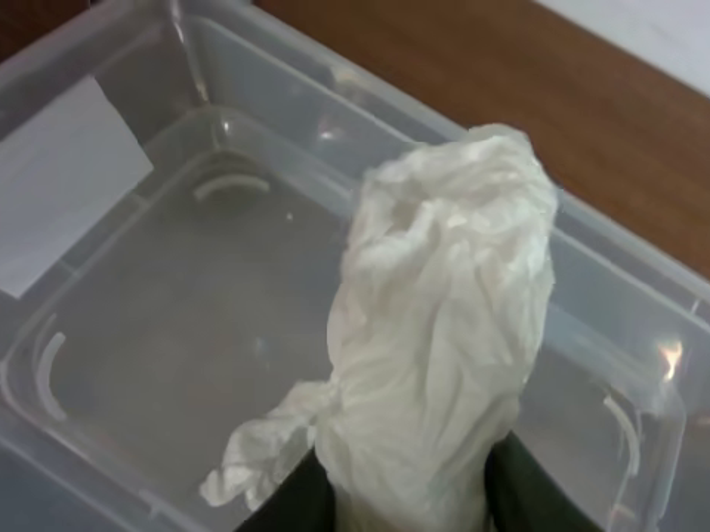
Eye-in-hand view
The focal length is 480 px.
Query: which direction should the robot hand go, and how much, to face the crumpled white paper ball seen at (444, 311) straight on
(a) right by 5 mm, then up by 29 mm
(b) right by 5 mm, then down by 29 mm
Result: a
